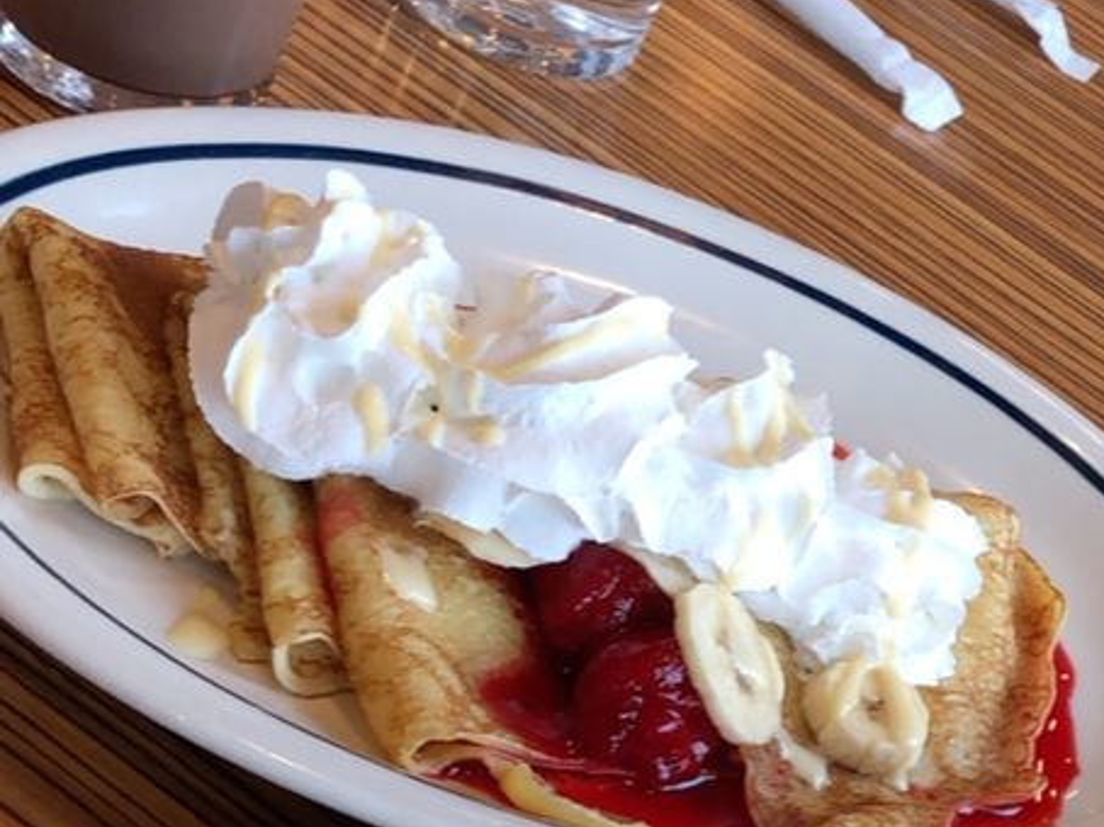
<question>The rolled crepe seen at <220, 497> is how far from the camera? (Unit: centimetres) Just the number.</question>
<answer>61.4</answer>
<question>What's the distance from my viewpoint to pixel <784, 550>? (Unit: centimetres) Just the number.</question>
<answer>62.2</answer>
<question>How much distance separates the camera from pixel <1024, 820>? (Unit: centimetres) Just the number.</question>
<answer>65.0</answer>
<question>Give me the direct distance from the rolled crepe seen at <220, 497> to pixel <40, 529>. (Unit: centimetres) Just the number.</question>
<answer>3.0</answer>
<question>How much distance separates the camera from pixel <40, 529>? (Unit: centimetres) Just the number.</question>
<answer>59.6</answer>
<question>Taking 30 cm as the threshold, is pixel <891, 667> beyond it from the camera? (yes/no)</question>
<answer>yes</answer>
